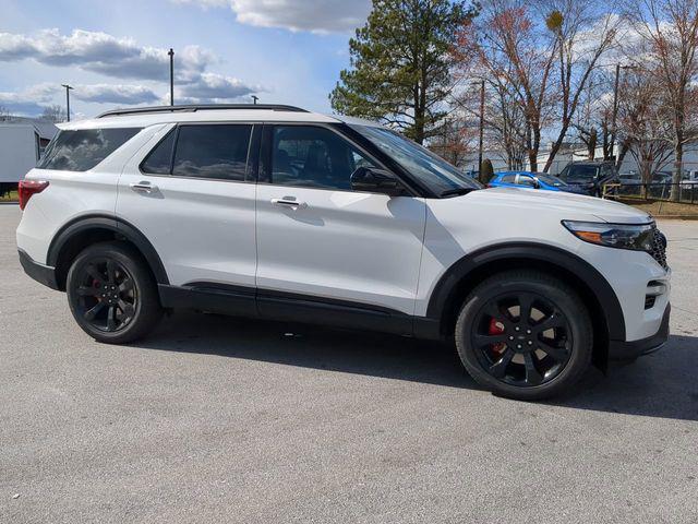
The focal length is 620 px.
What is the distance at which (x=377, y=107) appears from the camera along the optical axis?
32969 mm

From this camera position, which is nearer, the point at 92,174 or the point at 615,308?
the point at 615,308

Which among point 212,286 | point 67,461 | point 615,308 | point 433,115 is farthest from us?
point 433,115

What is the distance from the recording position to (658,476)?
3023 mm

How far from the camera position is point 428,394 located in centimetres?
404

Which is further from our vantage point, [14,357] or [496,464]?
[14,357]

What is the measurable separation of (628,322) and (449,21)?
104 ft

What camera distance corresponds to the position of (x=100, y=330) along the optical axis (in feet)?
16.1

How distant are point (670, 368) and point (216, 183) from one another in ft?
11.8

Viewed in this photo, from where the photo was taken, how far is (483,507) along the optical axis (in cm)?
273

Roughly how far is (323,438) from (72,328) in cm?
312

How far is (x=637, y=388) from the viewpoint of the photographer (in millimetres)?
4215

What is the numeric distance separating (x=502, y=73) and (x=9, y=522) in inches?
1102

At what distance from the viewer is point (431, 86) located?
3300 centimetres

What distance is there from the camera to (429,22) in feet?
107

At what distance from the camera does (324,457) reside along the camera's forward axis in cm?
315

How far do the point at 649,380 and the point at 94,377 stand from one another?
12.7 feet

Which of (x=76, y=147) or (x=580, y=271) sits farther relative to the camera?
(x=76, y=147)

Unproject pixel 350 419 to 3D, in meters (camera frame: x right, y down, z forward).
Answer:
(0.01, 0.92, 3.61)

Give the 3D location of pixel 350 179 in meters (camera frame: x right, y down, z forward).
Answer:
(0.01, -0.55, 4.09)

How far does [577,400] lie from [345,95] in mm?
31118

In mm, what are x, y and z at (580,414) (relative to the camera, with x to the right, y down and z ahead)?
(1411, 926, 3762)

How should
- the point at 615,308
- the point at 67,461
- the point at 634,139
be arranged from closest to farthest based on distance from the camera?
the point at 67,461 → the point at 615,308 → the point at 634,139
